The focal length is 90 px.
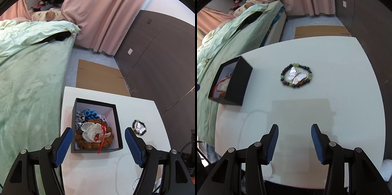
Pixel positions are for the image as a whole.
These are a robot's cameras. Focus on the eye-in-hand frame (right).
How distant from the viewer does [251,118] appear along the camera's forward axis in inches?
7.24

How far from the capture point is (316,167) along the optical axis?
120 mm

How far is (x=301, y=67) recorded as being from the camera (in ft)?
0.636

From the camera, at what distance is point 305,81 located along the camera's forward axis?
0.588 feet

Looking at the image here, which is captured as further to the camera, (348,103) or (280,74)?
(280,74)

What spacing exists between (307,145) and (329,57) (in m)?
0.187

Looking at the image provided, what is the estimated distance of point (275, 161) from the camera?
0.140m

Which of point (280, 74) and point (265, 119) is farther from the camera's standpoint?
point (280, 74)

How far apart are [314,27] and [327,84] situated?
3.921 ft

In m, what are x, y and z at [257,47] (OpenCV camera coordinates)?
(-0.218, -0.298, 0.456)

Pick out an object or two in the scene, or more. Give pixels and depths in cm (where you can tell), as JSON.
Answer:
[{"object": "pearly butterfly", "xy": [296, 75], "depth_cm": 19.1}, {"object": "black open box", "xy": [243, 84], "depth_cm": 20.7}, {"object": "white table", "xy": [338, 105], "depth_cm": 14.9}, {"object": "green cover", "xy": [222, 49]}]

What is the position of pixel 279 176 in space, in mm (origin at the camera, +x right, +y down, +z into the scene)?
(-28, 148, 125)

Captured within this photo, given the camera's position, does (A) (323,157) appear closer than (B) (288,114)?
Yes

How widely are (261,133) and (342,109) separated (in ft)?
0.526

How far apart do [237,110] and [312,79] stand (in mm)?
194

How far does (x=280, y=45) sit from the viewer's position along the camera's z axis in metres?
0.246

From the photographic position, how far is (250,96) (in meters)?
0.205

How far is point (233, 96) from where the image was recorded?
175mm
